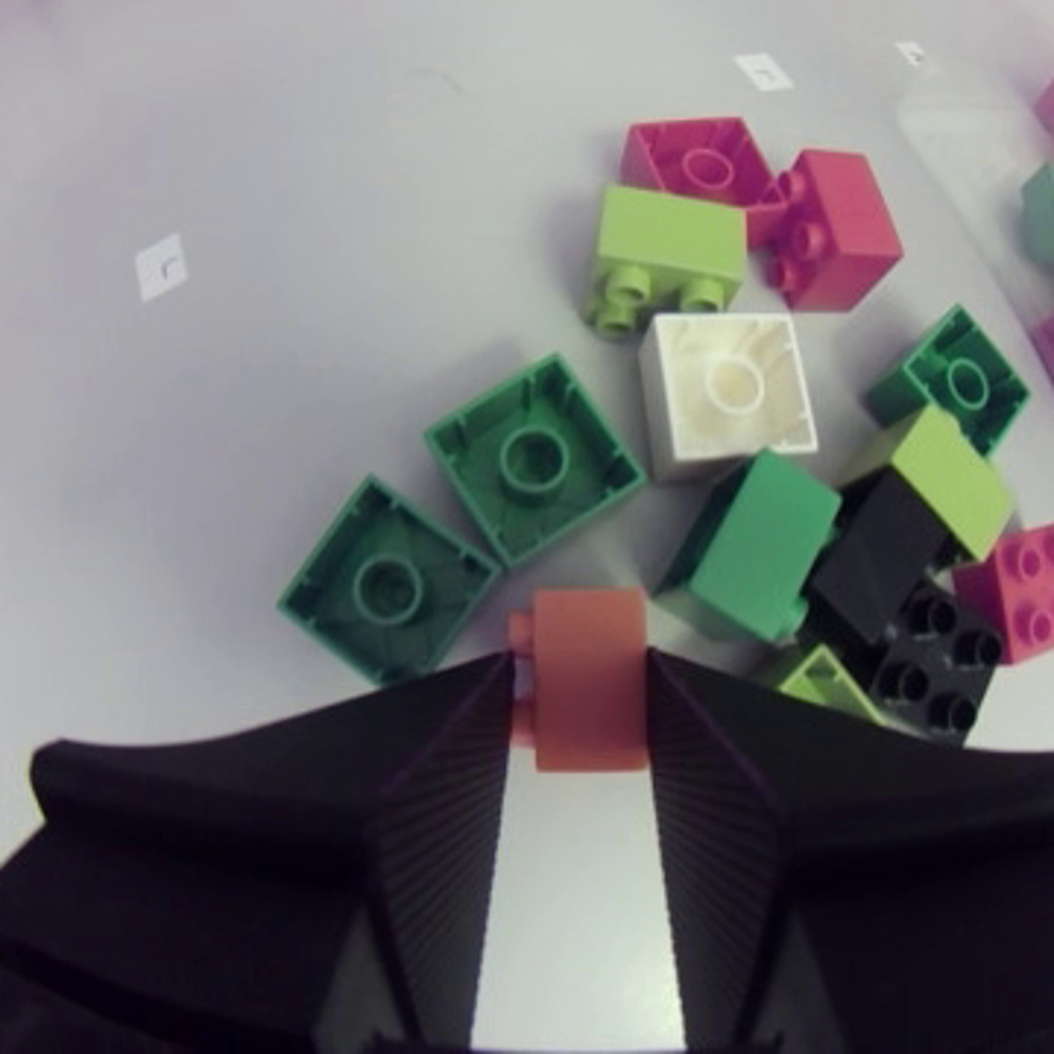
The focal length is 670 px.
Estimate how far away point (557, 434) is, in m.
0.13
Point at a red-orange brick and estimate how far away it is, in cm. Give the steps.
Pixel: (589, 671)
Endpoints: (576, 590), (579, 772)
Apparent span = sqrt((579 - 576)^2 + (772 - 590)^2) = 182 px
Actual span: about 3.1 cm
Distance from the camera = focal length * actual span / apparent span = 670 * 3.1 / 182 = 11.4 cm
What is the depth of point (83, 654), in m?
0.13
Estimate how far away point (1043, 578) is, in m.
0.14
